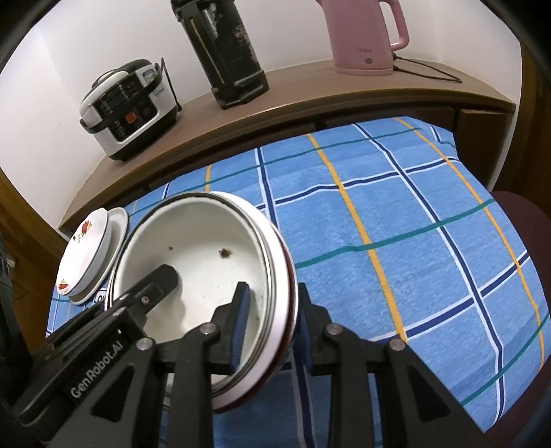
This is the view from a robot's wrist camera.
> Which is nearer to us in this shot, point (272,289) or point (315,111)?
point (272,289)
> Point (149,234) from point (272,289), distance in centimetres? Number only.
8.9
> Checking: how far is point (198,292) from my camera right now in centimetres? Number only.
13.4
> What's the camera depth reading for point (149,234) in centimetres? Number only.
11.8
> Looking at this photo, is point (223,235) farther from the camera than point (124,228)? Reply YES or NO.
NO.
